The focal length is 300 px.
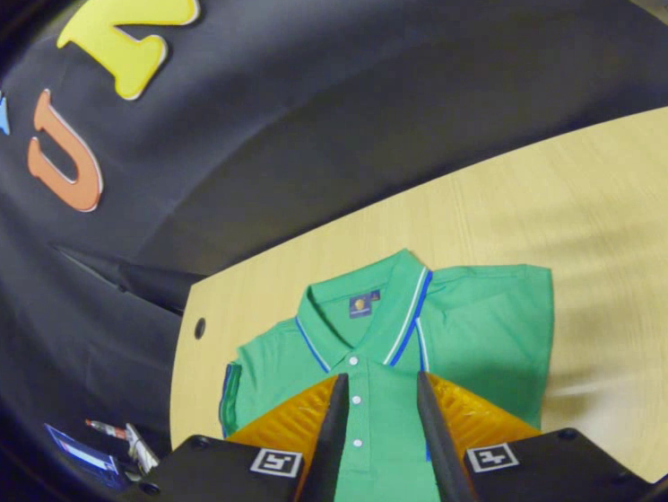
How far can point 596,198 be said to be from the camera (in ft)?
0.588

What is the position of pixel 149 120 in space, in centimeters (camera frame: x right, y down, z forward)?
(-24.5, -18.4, 27.6)

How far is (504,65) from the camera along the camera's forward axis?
18.0 cm

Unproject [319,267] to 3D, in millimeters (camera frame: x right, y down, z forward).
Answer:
(-20, 25, 389)

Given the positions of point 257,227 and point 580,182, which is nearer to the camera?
point 580,182

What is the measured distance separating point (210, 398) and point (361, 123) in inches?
20.50

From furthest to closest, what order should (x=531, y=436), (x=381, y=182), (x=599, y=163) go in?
(x=381, y=182)
(x=599, y=163)
(x=531, y=436)

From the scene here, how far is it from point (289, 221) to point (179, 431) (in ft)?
1.817

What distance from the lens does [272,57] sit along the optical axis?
20.8 cm

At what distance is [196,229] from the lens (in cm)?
48.3

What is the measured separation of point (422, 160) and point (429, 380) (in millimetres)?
275

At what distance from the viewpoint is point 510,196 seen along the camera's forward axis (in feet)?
0.818

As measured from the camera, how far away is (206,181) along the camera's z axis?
1.229 feet

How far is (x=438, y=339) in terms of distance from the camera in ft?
0.740

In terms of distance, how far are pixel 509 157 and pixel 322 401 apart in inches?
12.93

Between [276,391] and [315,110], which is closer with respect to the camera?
[315,110]

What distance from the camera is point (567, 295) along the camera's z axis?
0.168 meters
